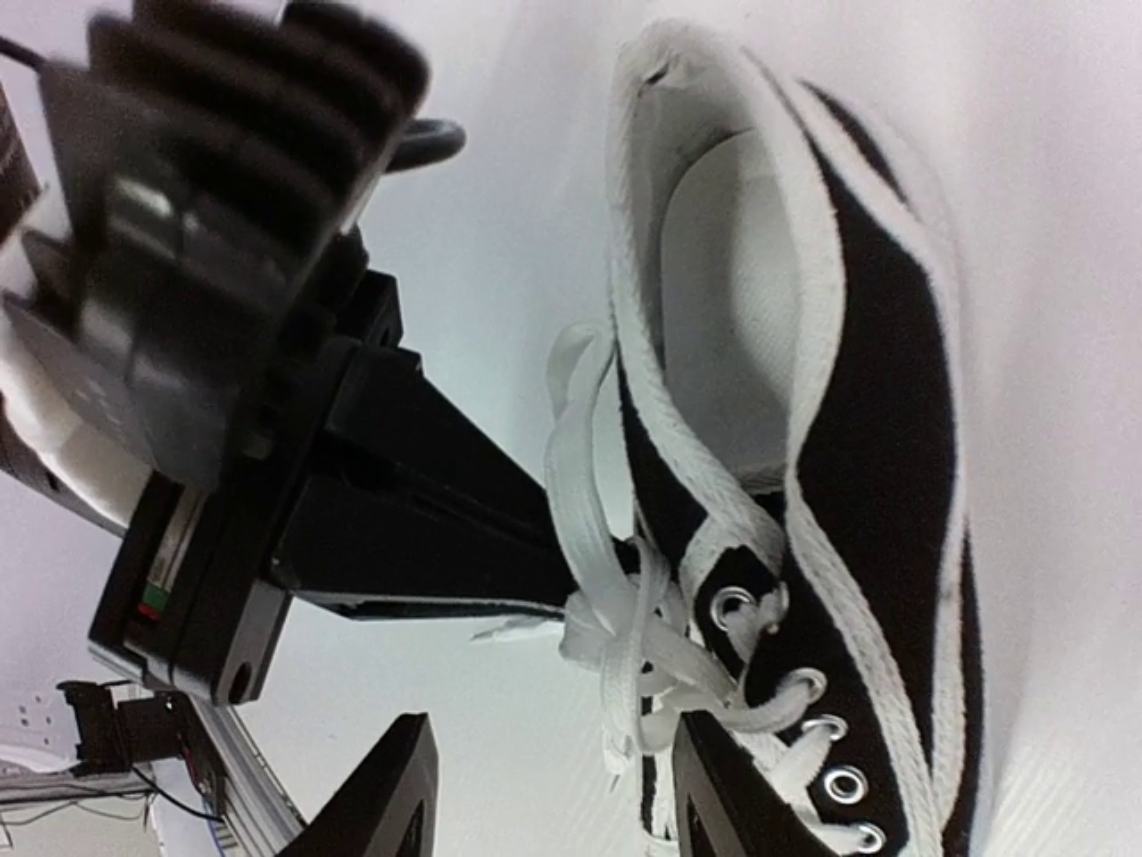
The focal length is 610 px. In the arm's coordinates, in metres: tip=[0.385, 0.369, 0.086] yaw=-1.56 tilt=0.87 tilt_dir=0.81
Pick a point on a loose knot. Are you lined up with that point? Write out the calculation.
Loose knot: at (625, 625)
Where the gripper would land if lowered vertically: (611, 715)
Error right in the image ~ 0.003 m
Error up in the image ~ 0.018 m
Image right, in the arm's axes = (cos(yaw), sin(yaw)) = (cos(-1.56), sin(-1.56)) = (0.011, -1.000)
Image up, in the arm's axes = (-sin(yaw), cos(yaw)) = (1.000, 0.011)
Move = error right * image right + error up * image up = 0.003 * (0.011, -1.000) + 0.018 * (1.000, 0.011) = (0.018, -0.003) m
New position = tip + move = (0.385, 0.369) + (0.018, -0.003) = (0.403, 0.366) m
Distance to move = sqrt(0.018**2 + (-0.003)**2) = 0.018 m
Lined up (within 0.02 m)? 0.018 < 0.02, so yes
